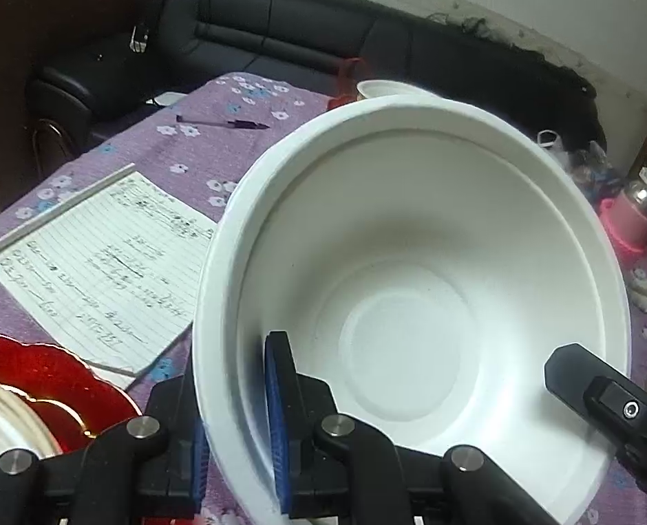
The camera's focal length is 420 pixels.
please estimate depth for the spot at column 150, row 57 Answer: 130.6 cm
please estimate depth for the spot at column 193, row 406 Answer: 8.2 cm
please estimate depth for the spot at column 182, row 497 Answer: 6.3 cm
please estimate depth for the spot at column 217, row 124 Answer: 54.1 cm
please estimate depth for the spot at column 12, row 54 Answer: 90.6 cm
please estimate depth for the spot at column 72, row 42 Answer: 113.1 cm
